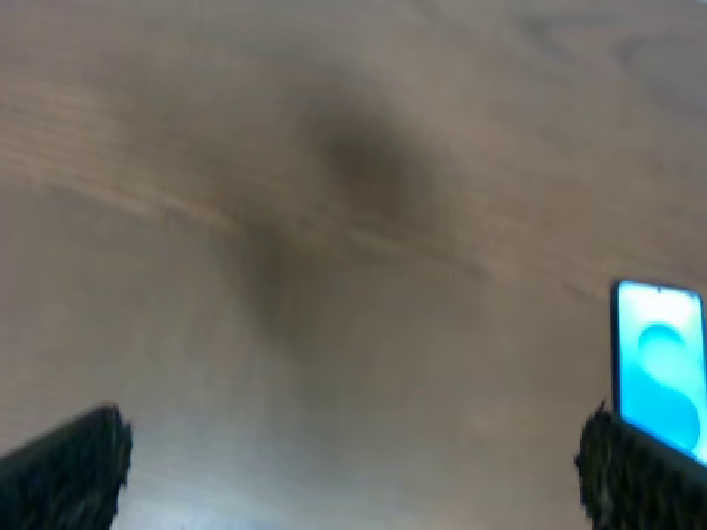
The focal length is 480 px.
1. Tell me the distance from the viewpoint to the phone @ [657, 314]. Answer in m. Leave out the unit.
0.368
2. Should the end effector go left or right so it's aligned with the phone?
right
